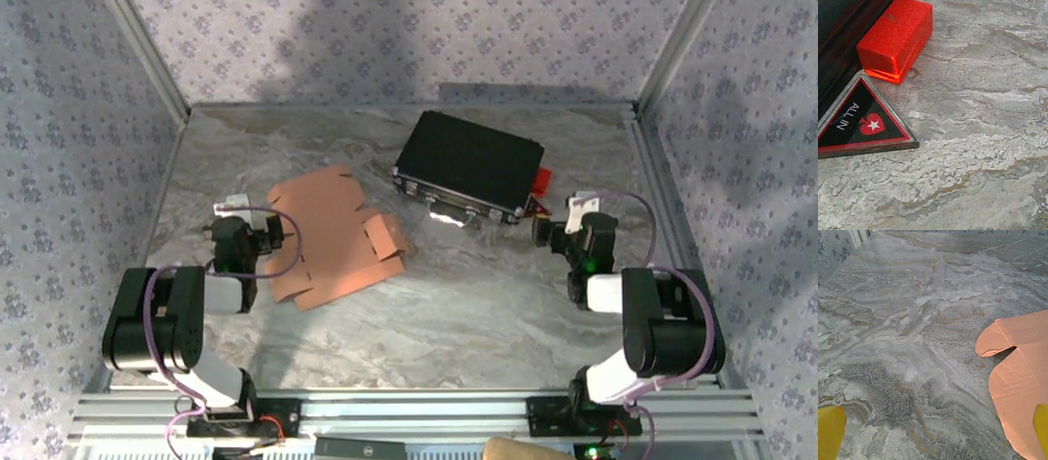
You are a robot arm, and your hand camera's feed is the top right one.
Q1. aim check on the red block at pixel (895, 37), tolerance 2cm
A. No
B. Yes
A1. A

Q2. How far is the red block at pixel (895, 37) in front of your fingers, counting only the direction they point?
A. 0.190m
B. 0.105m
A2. B

